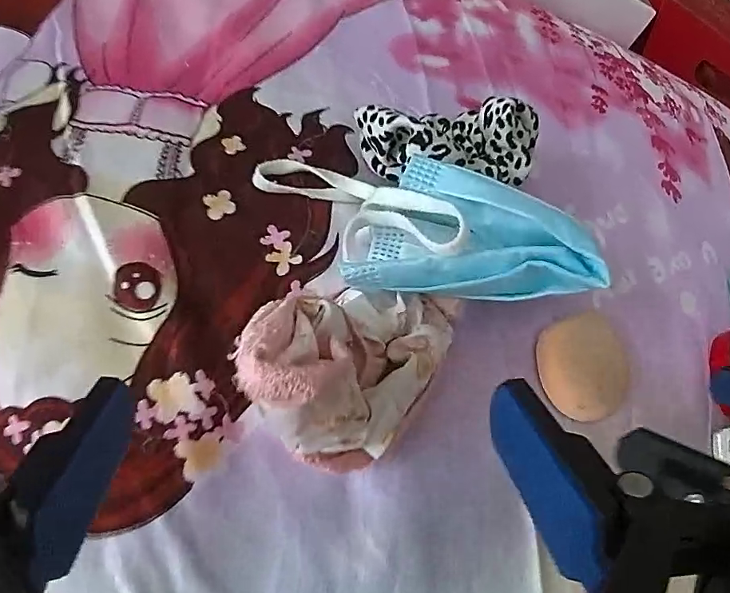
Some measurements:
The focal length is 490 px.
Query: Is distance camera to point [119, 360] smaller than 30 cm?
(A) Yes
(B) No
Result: A
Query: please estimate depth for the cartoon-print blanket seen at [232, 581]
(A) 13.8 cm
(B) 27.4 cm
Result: A
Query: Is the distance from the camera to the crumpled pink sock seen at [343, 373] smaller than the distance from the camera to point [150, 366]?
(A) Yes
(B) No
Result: A
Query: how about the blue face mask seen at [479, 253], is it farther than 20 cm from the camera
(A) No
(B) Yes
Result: A
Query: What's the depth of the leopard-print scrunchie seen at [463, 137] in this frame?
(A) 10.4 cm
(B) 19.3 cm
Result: B
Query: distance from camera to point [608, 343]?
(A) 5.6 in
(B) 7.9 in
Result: B
